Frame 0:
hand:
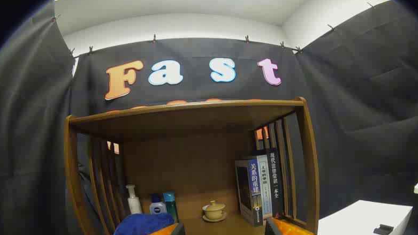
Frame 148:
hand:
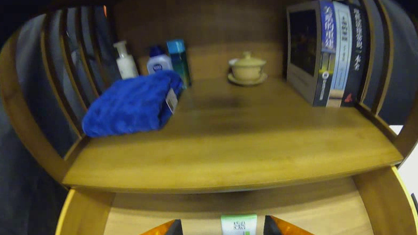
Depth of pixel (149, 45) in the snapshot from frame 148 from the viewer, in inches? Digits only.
19.0
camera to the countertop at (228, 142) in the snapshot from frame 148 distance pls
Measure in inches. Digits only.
8.4
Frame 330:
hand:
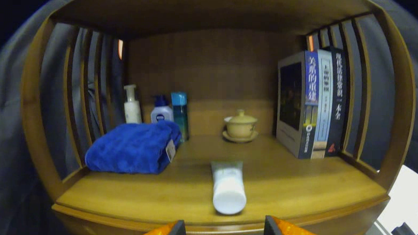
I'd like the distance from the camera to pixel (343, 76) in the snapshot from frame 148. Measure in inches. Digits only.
10.2
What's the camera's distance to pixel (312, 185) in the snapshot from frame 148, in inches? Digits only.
10.0
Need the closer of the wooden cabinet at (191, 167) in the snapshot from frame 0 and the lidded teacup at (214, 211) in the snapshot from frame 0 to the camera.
lidded teacup
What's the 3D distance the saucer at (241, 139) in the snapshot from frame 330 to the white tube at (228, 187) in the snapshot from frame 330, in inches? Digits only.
10.9
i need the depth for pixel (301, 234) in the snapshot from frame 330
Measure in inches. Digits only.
3.3
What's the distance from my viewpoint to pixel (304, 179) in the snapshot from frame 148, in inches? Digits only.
5.9
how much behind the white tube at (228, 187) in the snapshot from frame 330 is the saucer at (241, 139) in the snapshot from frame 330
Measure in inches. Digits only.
10.6
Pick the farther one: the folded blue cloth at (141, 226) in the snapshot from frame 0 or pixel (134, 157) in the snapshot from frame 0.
pixel (134, 157) in the snapshot from frame 0
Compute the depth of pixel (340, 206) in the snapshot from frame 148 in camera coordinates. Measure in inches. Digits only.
7.9
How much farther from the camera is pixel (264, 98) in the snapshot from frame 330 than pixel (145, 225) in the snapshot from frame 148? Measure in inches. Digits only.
11.9
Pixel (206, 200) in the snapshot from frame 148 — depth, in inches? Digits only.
10.2
